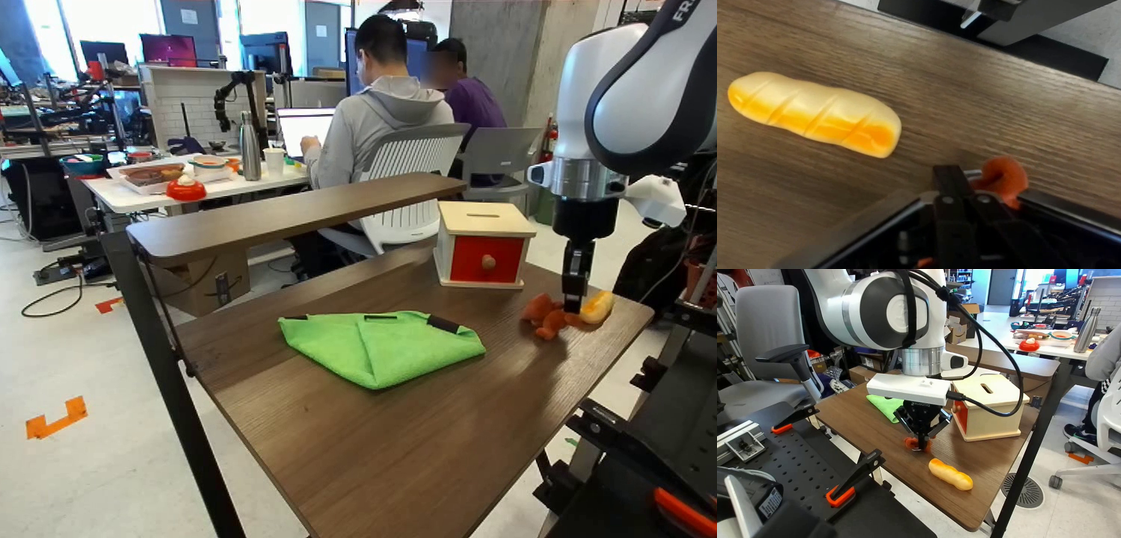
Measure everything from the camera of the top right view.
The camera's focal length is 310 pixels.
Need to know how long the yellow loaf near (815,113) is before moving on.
10.1 centimeters.
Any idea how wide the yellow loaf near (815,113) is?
3.2 centimeters.
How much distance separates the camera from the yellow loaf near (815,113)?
17.6 centimeters.
